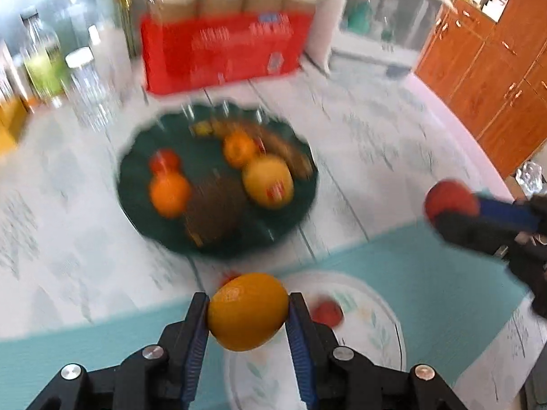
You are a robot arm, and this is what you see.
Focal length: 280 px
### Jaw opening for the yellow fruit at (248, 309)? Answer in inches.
About 1.4 in across.

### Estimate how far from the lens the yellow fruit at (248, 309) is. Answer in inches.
It's 4.1 in away.

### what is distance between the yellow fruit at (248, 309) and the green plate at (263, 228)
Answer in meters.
Close to 0.204 m.

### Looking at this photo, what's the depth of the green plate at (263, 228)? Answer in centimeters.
Approximately 30.3 cm.

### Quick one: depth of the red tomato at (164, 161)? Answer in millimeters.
Close to 308 mm.

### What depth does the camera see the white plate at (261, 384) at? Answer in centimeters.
The depth is 23.8 cm.

